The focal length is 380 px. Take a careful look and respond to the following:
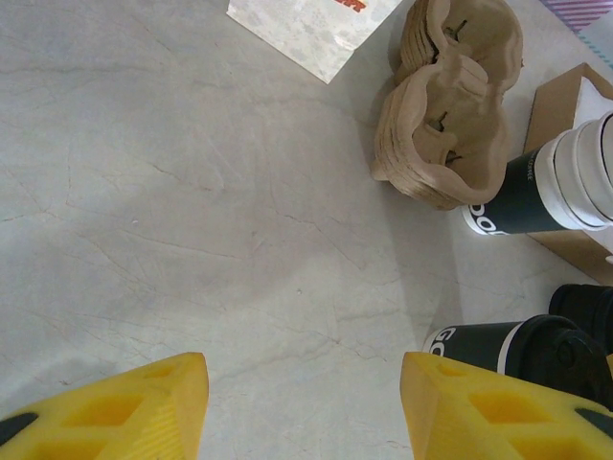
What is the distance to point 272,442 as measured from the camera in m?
0.282

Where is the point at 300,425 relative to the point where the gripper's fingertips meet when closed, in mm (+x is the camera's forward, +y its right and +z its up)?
(200, -1, -117)

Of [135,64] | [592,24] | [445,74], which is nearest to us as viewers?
[135,64]

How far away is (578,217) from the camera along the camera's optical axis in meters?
0.295

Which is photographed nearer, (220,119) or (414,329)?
(220,119)

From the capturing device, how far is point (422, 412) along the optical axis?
79 mm

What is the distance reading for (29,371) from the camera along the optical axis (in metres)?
0.233

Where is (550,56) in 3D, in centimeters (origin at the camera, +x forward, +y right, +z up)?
(52.0, 34.8, 24.5)

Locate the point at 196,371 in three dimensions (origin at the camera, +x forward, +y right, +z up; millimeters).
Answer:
(85, -24, -32)

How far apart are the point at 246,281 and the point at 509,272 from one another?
295 mm

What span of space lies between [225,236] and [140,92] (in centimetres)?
12.9

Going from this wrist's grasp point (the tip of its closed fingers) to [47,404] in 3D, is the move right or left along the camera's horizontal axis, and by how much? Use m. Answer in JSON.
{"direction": "left", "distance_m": 0.046}

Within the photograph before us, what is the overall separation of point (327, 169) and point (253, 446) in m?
0.233

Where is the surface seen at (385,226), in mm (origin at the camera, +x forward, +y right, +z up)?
(357, 80, 4)

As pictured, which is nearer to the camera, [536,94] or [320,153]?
[320,153]

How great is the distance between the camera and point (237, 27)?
332mm

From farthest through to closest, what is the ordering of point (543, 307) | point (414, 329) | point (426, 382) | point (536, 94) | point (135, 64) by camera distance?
point (536, 94) → point (543, 307) → point (414, 329) → point (135, 64) → point (426, 382)

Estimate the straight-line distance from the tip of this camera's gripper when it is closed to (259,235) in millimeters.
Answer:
219

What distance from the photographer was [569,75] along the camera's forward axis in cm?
45.1

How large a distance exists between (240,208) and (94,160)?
0.111 meters

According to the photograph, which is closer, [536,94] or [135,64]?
[135,64]

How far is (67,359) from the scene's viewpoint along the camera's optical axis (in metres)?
0.241

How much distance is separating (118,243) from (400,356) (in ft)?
0.833

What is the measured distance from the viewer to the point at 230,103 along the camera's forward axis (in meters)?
0.317

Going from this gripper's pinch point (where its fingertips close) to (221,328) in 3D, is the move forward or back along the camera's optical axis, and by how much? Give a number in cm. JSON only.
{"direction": "forward", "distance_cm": 19.0}

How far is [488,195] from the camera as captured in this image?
30.2 centimetres

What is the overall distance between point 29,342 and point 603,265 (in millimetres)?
556
